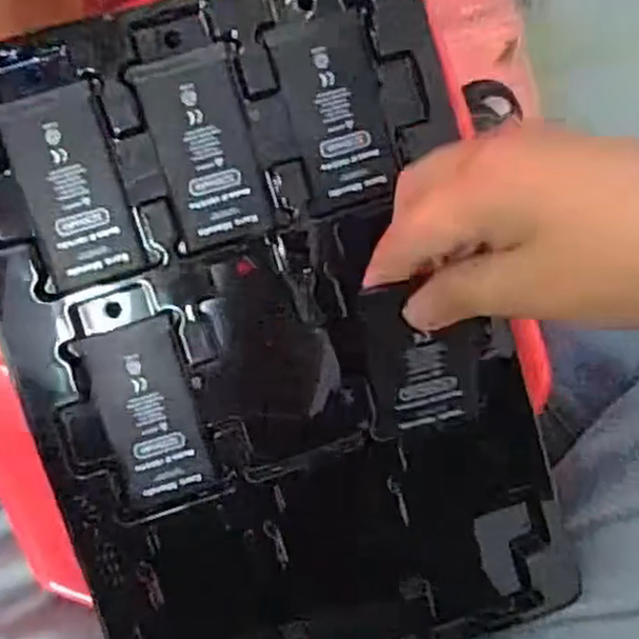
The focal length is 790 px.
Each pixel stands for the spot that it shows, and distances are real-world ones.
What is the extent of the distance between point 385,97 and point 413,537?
8.33 inches

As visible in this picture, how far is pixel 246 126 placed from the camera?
0.356m

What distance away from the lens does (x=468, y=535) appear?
0.390m

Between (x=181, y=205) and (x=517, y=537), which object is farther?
(x=517, y=537)

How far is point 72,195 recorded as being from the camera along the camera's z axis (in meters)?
0.350

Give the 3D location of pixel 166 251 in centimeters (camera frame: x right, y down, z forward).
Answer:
(-6.9, -3.1, 35.8)

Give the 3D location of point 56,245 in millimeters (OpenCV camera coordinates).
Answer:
(-116, -33, 349)

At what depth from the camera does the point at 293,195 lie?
0.362 meters

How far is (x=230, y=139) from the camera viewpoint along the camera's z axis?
14.01 inches

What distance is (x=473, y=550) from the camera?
0.391 metres

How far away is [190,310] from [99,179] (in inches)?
2.79

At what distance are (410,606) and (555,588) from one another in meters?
0.075

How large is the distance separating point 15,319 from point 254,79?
0.150 m

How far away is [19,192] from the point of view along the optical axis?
347 millimetres

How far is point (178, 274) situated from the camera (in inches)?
14.18

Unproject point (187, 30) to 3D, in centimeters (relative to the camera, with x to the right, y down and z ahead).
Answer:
(-5.8, -12.8, 34.7)

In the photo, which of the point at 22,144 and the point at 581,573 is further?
the point at 581,573

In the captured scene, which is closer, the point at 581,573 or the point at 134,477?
the point at 134,477

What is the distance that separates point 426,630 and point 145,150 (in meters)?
0.266

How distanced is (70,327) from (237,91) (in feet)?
0.427

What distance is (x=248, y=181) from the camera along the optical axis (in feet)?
1.178
